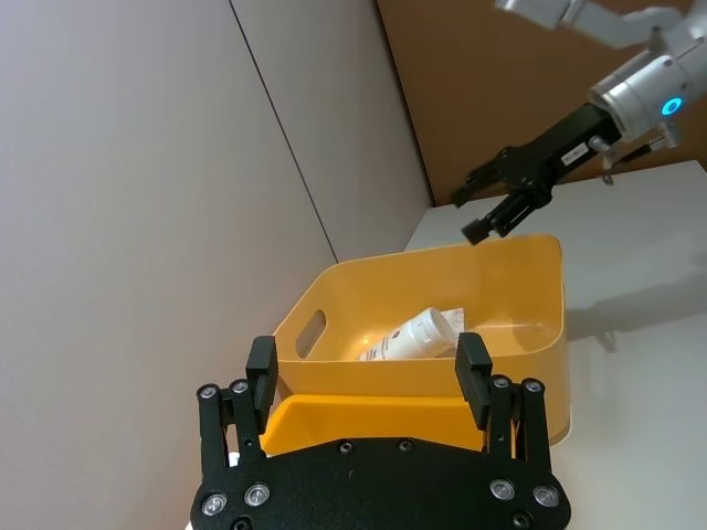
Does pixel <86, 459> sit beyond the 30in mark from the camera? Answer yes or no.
No.

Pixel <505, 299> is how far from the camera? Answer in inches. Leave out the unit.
21.1

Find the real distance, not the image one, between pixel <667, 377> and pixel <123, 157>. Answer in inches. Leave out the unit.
20.6

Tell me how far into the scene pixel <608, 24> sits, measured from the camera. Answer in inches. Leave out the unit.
12.3

